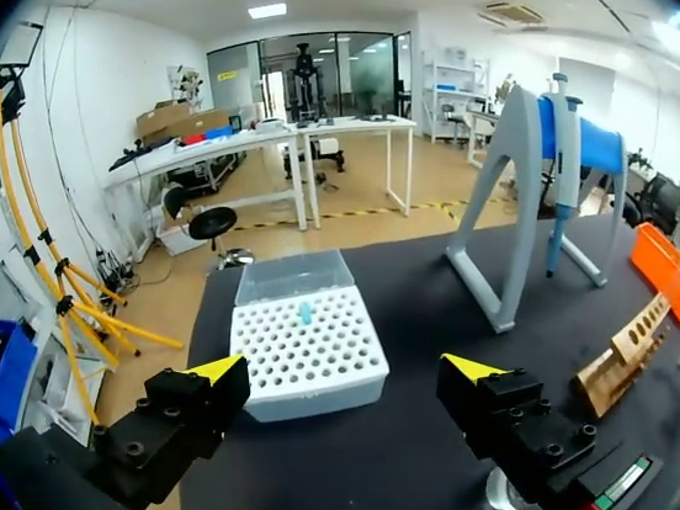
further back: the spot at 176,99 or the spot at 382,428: spot at 176,99
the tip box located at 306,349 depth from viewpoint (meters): 0.21
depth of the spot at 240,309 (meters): 0.24
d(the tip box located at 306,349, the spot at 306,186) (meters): 2.60
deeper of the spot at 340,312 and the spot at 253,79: spot at 253,79
